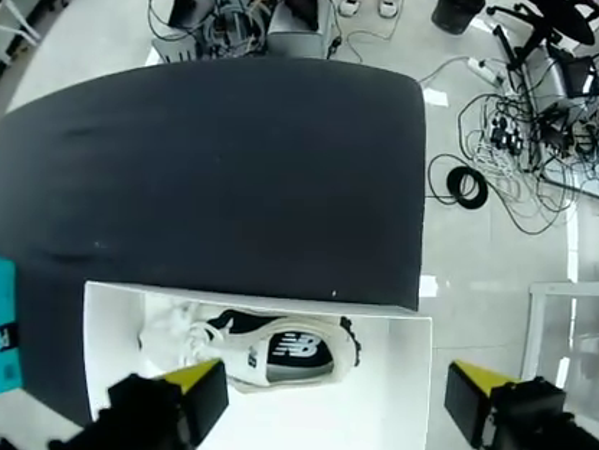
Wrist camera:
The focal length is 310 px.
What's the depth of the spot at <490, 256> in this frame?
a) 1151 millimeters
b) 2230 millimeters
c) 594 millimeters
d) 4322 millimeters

a) 1151 millimeters

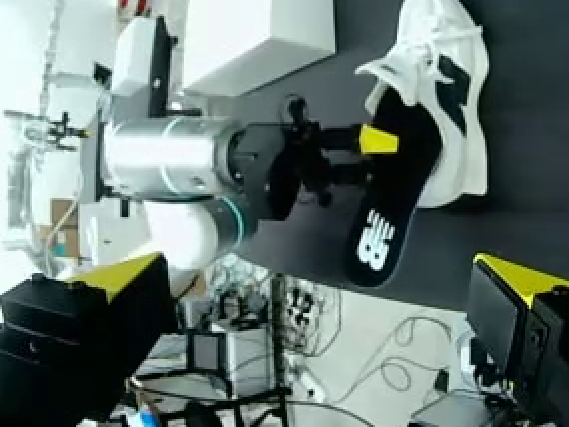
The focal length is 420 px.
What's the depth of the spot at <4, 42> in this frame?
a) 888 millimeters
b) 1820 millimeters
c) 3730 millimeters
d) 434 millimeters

c) 3730 millimeters

